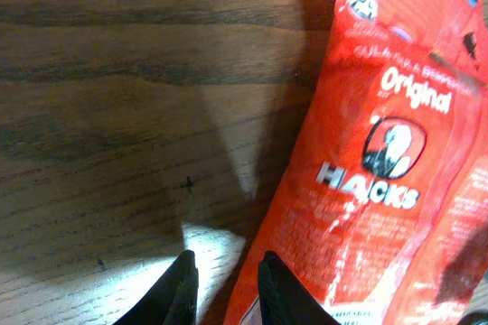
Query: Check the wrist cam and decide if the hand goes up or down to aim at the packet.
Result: up
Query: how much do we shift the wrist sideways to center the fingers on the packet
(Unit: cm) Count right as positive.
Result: +5.1
